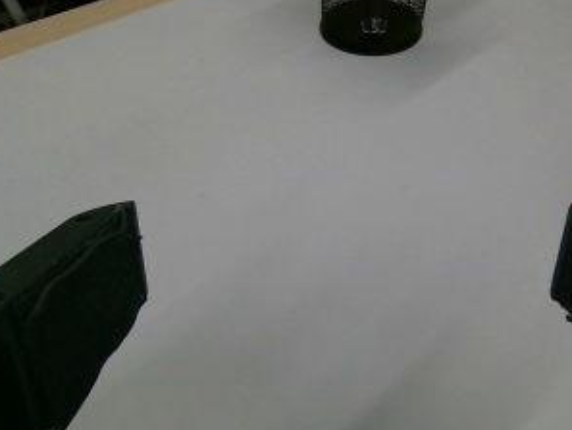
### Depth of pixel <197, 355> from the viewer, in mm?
Approximately 179 mm.

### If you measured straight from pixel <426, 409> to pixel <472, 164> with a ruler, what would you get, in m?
About 0.143 m.

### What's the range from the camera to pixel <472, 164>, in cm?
Looks like 23.7 cm.

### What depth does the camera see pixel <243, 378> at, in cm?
The camera is 17.1 cm from pixel <243, 378>.

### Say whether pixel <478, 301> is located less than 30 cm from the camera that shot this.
yes

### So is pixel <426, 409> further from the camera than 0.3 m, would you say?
no

